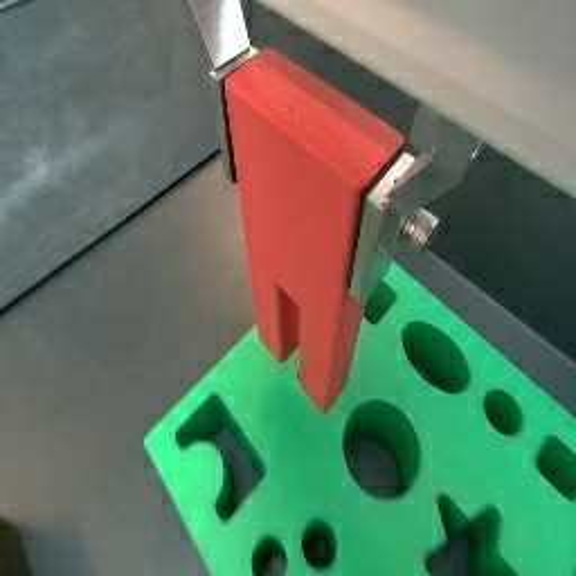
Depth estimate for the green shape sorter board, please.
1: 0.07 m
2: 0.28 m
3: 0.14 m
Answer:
2
